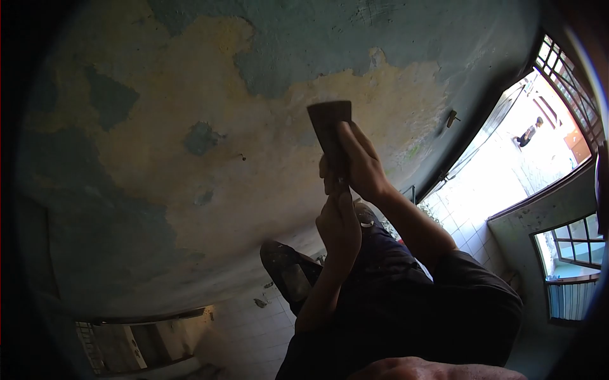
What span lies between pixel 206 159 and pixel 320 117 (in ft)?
0.598

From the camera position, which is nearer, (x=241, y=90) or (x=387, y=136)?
(x=241, y=90)

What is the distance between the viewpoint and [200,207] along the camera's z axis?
34.9cm

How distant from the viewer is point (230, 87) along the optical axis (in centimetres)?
19.0

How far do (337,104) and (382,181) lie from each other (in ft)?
0.434

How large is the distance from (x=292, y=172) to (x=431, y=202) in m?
2.168

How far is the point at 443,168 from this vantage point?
1.296 meters

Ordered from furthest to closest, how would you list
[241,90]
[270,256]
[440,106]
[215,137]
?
[270,256], [440,106], [215,137], [241,90]

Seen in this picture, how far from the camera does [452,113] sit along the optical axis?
543 millimetres

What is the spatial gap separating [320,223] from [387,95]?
0.277 meters

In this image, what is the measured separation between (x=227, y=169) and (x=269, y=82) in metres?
0.163

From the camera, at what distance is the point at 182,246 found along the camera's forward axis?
17.12 inches

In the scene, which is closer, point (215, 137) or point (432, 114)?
point (215, 137)

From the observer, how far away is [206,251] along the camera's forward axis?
55.5 cm

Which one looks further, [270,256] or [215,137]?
[270,256]

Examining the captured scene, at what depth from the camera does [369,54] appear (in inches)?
9.02

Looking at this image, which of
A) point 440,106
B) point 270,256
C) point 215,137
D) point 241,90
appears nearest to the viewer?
point 241,90

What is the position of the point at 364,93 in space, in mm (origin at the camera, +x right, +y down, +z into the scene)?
(90, -170, 302)

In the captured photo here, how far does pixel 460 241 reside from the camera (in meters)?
1.720

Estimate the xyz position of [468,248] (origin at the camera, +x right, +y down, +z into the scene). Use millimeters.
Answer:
(1820, 671, 1656)

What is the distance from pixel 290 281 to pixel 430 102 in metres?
0.675

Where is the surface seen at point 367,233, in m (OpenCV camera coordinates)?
(0.186, 0.146, 0.629)

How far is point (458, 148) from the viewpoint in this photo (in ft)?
3.512
